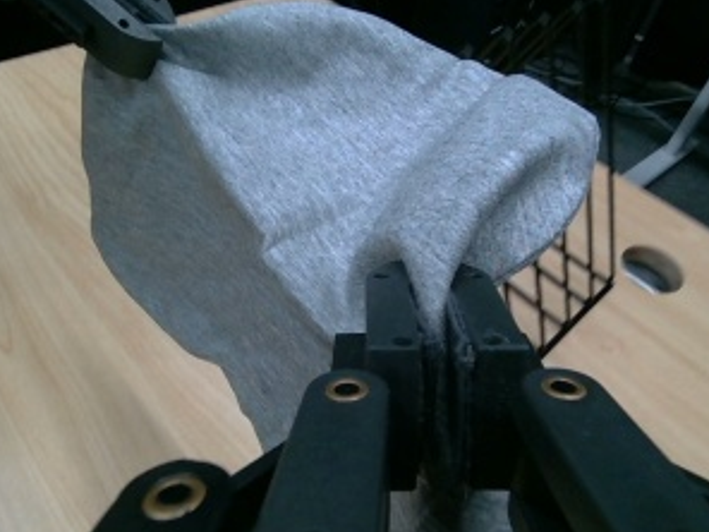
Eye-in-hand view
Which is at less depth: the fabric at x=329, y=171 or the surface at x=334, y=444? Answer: the surface at x=334, y=444
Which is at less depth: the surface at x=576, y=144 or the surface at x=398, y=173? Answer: the surface at x=576, y=144
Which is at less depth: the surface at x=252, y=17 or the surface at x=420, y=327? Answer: the surface at x=420, y=327
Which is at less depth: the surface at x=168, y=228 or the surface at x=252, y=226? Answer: the surface at x=252, y=226
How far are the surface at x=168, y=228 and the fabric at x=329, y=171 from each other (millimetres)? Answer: 69 millimeters
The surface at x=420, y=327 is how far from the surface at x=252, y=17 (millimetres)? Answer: 136 millimeters
